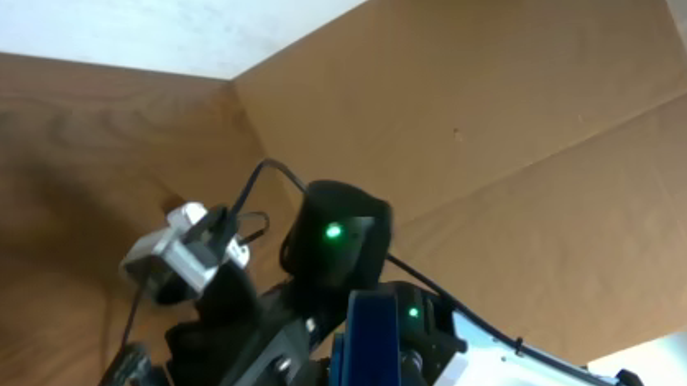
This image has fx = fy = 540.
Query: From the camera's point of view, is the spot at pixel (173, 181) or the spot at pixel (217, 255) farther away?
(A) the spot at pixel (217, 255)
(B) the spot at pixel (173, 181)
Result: (B) the spot at pixel (173, 181)
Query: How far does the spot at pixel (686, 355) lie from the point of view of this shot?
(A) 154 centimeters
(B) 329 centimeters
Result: (B) 329 centimeters
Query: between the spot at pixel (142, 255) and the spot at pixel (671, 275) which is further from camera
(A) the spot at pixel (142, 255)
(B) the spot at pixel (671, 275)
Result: (B) the spot at pixel (671, 275)
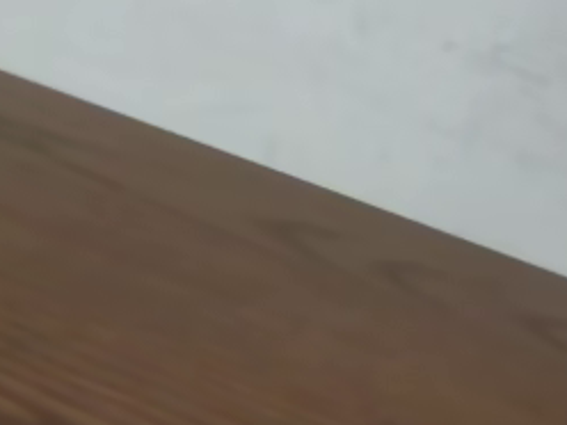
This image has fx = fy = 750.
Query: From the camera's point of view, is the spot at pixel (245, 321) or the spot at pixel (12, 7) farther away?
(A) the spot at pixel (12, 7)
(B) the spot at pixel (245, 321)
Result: (A) the spot at pixel (12, 7)
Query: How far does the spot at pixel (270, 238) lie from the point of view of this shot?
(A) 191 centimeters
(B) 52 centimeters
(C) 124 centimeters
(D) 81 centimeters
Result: (B) 52 centimeters
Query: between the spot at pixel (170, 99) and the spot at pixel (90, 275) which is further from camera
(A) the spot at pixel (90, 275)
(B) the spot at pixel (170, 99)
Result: (B) the spot at pixel (170, 99)
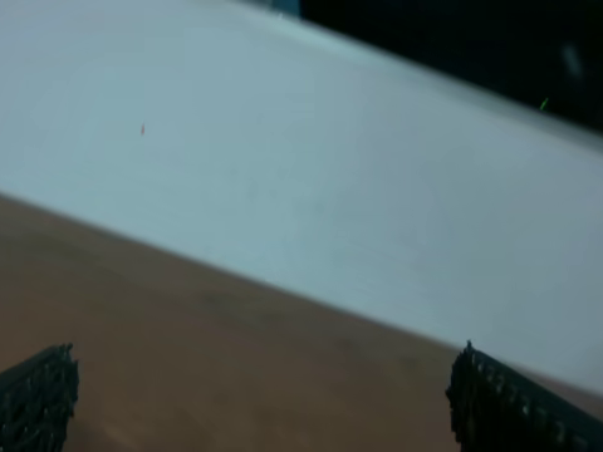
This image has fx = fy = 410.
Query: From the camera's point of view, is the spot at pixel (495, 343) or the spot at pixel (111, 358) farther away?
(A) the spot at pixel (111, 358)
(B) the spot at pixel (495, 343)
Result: (B) the spot at pixel (495, 343)
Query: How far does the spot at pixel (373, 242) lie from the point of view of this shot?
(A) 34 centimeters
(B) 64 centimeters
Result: (B) 64 centimeters
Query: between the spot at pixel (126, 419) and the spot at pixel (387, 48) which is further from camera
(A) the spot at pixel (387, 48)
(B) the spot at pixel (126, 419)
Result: (A) the spot at pixel (387, 48)
